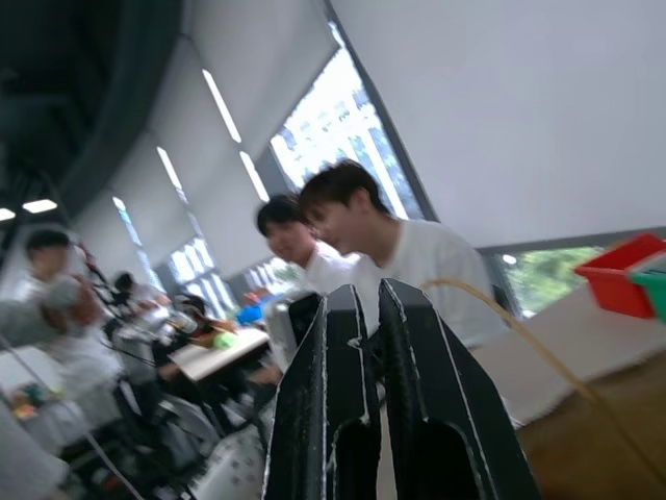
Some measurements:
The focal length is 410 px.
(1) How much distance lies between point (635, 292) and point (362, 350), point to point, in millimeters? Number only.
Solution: 622
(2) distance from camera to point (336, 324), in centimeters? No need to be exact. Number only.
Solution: 8
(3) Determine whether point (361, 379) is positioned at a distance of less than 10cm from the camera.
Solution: yep
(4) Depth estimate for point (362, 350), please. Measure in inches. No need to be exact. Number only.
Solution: 3
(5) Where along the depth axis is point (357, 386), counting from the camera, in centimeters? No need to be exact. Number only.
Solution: 6
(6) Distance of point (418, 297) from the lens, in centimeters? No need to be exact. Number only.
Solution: 8
